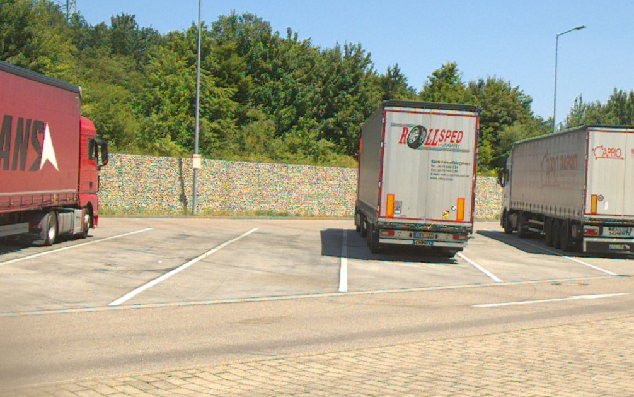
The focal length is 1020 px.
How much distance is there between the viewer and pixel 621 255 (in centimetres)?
3278

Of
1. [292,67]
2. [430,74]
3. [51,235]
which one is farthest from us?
[430,74]

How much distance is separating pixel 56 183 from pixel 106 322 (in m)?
13.9

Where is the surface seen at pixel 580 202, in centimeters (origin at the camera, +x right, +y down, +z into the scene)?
(835, 14, 3196)

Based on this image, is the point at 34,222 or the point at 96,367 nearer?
the point at 96,367

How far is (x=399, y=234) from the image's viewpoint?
2685cm

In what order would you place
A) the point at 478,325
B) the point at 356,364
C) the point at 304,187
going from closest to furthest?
the point at 356,364
the point at 478,325
the point at 304,187

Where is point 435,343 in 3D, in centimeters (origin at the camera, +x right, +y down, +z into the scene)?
(120, 140, 1025)

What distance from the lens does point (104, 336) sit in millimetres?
11702

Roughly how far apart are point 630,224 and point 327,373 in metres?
26.9

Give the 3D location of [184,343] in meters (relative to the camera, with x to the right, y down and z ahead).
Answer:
(-1.42, 1.48, 10.97)

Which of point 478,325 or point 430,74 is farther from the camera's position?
point 430,74

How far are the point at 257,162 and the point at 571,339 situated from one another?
41.7 m

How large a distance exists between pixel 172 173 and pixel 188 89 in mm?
5645

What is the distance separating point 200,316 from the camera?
46.4ft

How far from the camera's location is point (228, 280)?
65.1 ft

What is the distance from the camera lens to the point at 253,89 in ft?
188

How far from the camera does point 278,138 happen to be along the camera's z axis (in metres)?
55.8

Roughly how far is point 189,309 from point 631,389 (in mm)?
8170

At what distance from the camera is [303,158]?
5774 cm

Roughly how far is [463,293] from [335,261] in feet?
24.4

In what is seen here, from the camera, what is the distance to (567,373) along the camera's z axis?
28.9 ft

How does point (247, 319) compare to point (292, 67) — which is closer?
point (247, 319)
